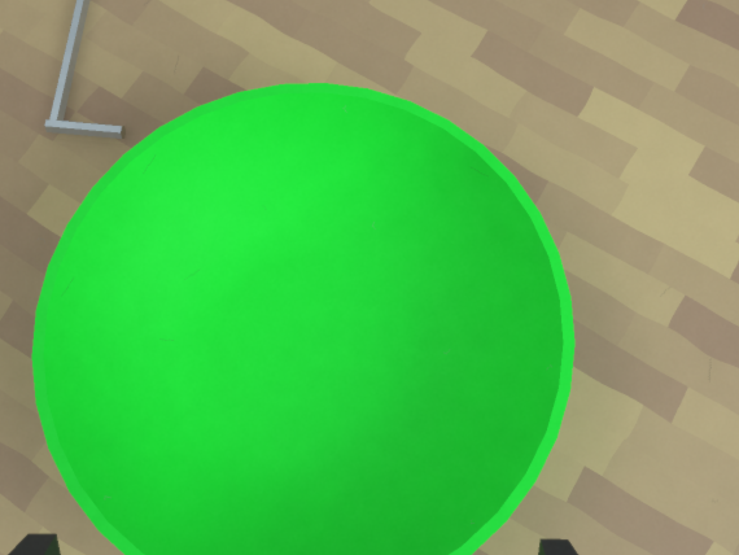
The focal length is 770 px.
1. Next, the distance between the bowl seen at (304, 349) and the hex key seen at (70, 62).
12.5 centimeters.
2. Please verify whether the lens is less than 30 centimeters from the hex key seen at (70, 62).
Yep.
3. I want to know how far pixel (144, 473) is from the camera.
20.5 centimeters.
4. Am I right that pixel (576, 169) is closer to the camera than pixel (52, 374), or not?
Nope.
